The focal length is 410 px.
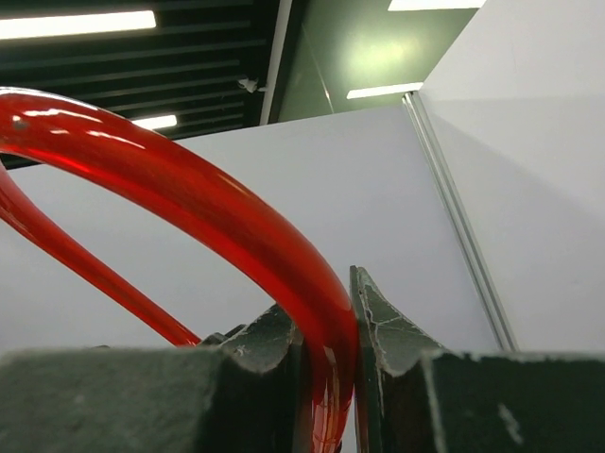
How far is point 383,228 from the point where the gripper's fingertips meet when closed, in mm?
768

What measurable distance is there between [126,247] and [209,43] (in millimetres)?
1761

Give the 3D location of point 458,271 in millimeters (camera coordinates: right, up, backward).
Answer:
(355, -102, -896)

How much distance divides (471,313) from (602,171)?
0.42 metres

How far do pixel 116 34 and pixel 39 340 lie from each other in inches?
69.92

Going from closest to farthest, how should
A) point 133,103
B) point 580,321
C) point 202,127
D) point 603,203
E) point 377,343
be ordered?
point 377,343
point 603,203
point 580,321
point 133,103
point 202,127

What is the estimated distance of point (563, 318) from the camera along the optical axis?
2.322 ft

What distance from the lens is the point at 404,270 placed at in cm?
87.9

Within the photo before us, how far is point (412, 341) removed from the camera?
0.08m

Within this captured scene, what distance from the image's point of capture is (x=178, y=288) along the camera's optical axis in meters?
0.80

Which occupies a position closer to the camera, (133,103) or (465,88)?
(465,88)

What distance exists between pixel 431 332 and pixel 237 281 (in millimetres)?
420

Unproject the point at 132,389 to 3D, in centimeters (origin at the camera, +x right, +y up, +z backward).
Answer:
(-1.3, -1.3, -3.4)

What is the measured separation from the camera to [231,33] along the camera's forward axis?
227.2 cm

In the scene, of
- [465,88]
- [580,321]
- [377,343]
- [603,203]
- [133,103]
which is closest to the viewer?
[377,343]

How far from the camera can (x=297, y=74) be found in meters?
2.48

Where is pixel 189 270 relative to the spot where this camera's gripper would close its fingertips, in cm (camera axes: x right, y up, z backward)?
(-22.9, -6.8, -66.6)

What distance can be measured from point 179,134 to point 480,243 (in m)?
2.50

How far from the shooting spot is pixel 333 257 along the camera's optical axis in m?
0.86

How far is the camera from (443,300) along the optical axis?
2.865 ft

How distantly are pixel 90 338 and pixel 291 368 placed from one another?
2.639 feet

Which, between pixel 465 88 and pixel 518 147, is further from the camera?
pixel 465 88

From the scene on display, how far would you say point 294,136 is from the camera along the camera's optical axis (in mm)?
925

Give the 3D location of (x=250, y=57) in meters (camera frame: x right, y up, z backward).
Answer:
(-0.302, 1.014, -2.475)

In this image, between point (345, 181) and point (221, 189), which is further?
point (345, 181)

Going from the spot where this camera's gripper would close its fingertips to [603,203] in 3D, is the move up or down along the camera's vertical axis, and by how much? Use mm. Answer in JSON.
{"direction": "up", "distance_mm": 53}

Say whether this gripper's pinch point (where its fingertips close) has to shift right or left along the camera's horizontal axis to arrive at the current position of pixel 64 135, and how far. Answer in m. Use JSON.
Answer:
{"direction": "left", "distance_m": 0.057}
